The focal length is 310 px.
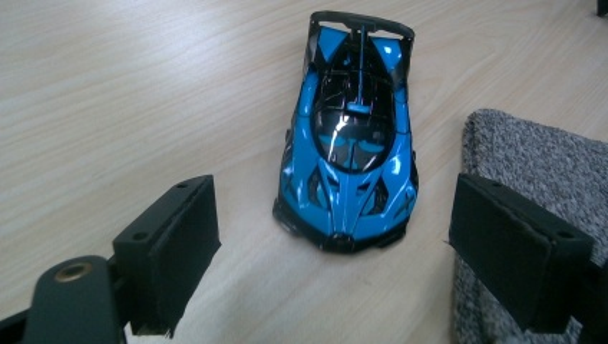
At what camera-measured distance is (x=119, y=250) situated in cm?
6.2

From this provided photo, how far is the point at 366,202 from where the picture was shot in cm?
14.7

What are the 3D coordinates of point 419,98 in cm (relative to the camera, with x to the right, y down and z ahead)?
(8.1, -5.2, 21.8)

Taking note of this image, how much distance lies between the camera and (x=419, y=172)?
184mm

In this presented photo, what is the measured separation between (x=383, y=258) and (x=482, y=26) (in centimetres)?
24.4

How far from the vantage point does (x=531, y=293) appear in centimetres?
6.5

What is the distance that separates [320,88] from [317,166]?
0.166 ft

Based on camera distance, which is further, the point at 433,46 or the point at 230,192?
the point at 433,46

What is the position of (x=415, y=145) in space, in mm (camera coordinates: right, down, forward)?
(69, -17, 195)

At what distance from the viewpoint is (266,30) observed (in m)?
0.240

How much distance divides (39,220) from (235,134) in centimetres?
10.4

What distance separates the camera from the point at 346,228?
0.467 ft

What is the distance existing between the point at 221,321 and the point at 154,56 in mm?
177

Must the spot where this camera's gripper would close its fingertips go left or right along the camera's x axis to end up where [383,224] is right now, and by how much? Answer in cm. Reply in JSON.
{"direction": "right", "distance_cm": 2.7}

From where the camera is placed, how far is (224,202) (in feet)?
0.528

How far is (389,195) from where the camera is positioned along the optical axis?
149mm

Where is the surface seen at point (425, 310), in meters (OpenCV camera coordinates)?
(0.056, 0.064, 0.144)

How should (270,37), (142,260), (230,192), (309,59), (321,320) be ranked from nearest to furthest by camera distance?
(142,260), (321,320), (230,192), (309,59), (270,37)

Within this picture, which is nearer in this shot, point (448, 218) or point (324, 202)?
point (324, 202)

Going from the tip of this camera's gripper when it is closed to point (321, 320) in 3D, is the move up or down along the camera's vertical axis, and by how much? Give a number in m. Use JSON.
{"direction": "down", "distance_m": 0.058}

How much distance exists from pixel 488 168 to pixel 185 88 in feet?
0.609

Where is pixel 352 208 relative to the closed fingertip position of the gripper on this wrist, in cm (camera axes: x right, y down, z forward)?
(1.3, 0.9, 3.1)

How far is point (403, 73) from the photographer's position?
0.619ft

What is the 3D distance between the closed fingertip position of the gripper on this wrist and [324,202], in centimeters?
3.3

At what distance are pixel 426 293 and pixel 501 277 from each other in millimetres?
82

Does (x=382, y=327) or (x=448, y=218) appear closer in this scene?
(x=382, y=327)

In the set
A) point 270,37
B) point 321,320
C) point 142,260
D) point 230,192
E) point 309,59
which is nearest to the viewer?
point 142,260
